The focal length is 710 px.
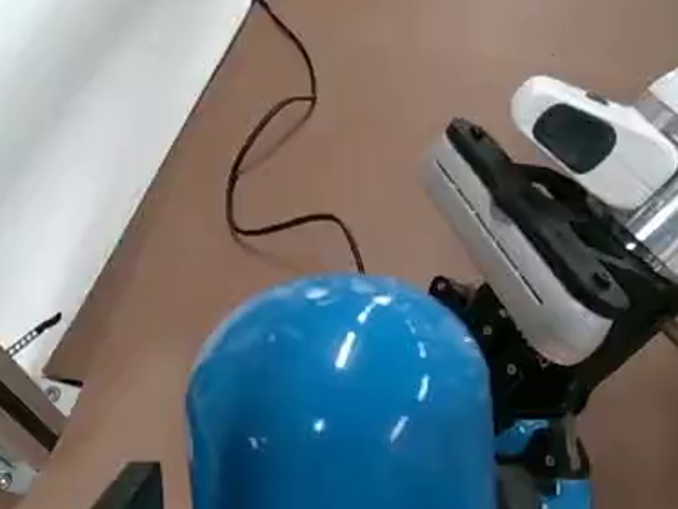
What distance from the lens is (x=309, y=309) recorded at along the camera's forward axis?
0.123 meters

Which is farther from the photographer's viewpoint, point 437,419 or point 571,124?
point 571,124

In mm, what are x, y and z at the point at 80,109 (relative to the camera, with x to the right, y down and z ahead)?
(-241, -135, 669)

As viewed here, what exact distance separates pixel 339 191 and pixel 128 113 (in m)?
0.225

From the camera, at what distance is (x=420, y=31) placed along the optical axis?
695mm

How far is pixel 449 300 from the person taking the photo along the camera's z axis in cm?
38.9

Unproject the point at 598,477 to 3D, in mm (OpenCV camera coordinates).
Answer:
(160, 138, 427)

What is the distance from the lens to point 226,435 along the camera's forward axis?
120 millimetres

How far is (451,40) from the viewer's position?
68.2 centimetres

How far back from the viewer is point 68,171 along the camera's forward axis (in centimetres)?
62.1

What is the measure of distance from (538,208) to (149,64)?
535mm

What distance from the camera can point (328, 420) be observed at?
0.370ft

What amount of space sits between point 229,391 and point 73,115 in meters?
0.609

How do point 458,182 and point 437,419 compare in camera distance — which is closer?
point 437,419

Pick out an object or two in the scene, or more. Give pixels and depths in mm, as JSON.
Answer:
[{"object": "lampshade", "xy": [339, 464], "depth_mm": 113}]

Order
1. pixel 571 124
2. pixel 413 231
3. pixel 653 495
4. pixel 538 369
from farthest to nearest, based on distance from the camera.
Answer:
pixel 413 231 → pixel 653 495 → pixel 538 369 → pixel 571 124

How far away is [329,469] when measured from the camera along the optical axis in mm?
113

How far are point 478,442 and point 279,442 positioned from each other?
0.036 meters
